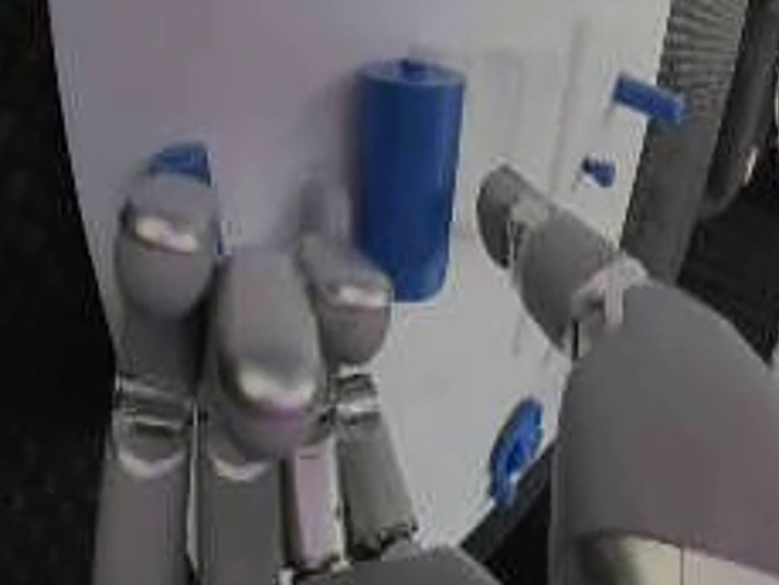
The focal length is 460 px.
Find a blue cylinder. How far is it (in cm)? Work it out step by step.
Position in the image: (413, 171)
Endpoints: (353, 176), (455, 186)
Size in the image = √((455 − 353)² + (186 − 176)²) = 102 px
Physical size ≈ 3.1 cm
Distance from the camera = focal length × physical size / size in the image = 460 × 3.1 / 102 = 14.0 cm
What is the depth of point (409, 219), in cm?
13.6
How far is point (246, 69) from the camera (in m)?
0.113
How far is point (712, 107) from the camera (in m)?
0.540
